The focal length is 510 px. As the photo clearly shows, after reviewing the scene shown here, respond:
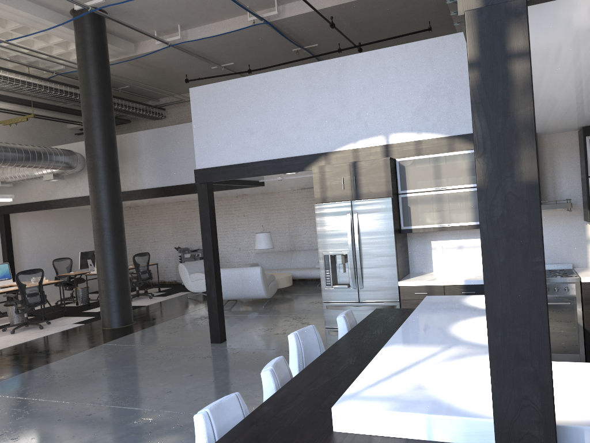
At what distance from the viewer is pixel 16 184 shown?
11133 millimetres

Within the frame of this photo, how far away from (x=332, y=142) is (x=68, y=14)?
5.73 metres

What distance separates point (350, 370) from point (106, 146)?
7.35 m

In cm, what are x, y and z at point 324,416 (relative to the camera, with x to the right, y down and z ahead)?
(11, 74, 201)

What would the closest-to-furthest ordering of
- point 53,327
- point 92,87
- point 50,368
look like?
point 50,368
point 92,87
point 53,327

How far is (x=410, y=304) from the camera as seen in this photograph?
5.29 m

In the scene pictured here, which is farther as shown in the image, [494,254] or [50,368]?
[50,368]

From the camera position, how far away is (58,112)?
1171cm

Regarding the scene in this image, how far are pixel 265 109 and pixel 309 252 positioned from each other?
6.33 m

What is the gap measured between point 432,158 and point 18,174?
8.70 meters

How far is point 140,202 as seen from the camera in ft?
42.2

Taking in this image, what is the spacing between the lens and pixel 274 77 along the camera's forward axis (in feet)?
21.1

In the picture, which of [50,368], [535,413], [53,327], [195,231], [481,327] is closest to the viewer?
[535,413]

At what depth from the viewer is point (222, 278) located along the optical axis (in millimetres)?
9462

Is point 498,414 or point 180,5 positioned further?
point 180,5

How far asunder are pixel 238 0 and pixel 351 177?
436 cm

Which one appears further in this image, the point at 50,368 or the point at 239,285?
the point at 239,285

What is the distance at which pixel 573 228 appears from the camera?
5.26 meters

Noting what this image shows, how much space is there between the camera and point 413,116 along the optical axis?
19.0 feet

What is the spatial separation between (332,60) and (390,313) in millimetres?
3514

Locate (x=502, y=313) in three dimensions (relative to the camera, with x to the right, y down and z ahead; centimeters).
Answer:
(58, 23, 142)

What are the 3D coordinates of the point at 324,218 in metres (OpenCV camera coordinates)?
(0.32, -0.12, 5.58)

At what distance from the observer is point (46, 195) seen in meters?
10.8
